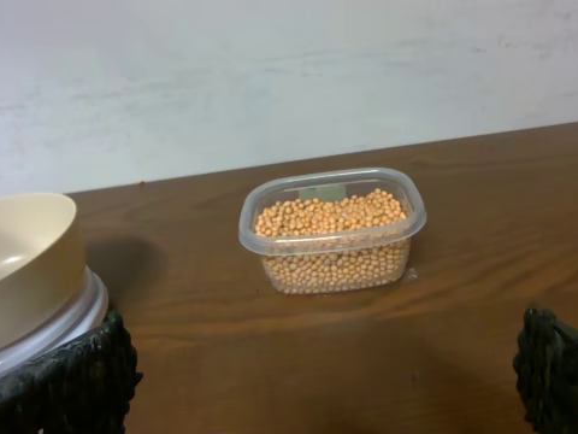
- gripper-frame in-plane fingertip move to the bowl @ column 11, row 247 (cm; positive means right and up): (-29.9, -11.2)
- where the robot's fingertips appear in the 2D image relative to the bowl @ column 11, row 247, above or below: below
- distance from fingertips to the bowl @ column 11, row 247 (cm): 40.7
